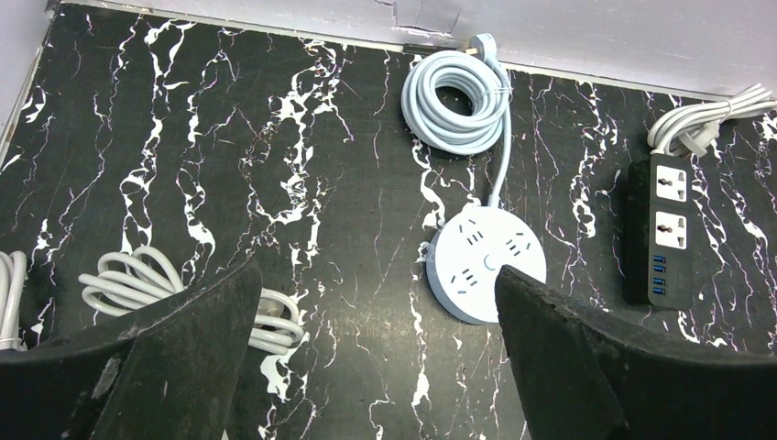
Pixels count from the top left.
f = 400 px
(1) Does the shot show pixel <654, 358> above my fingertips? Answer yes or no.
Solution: No.
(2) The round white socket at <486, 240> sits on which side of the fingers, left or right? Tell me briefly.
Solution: Right, judging by the image.
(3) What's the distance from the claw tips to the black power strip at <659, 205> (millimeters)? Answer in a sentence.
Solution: Distance is 376mm.
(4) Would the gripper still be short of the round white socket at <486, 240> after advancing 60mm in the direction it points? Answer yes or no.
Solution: yes
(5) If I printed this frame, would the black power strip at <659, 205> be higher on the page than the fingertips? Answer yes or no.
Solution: Yes.
